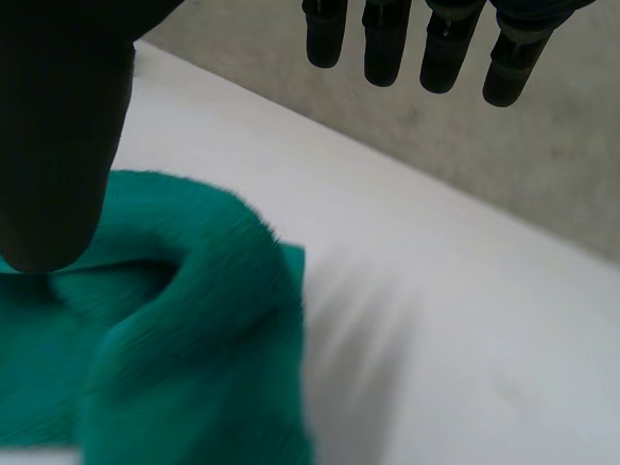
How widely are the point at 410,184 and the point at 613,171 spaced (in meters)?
0.265

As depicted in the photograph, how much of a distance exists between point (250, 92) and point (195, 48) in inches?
5.91

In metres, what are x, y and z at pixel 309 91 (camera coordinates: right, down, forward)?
(-0.001, -0.232, 0.688)

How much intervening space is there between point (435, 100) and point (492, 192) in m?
0.162

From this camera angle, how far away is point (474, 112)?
0.598 m

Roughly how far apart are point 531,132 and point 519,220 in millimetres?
127

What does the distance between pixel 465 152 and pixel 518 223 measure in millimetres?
129

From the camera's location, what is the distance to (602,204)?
579 mm

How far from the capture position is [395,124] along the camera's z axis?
2.136ft

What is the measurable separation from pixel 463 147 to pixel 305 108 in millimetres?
262

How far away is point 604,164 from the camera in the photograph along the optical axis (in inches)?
22.02

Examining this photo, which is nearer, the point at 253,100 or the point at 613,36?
the point at 613,36

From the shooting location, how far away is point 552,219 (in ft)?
2.008

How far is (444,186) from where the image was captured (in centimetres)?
63.1

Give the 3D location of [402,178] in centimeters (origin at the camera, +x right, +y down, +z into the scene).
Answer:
(13.5, -7.8, 61.3)

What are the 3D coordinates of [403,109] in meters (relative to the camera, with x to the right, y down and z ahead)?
(0.143, -0.187, 0.637)

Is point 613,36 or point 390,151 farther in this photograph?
point 390,151

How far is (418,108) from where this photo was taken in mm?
627

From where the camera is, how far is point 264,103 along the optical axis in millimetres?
680

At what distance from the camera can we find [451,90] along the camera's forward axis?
1.962ft
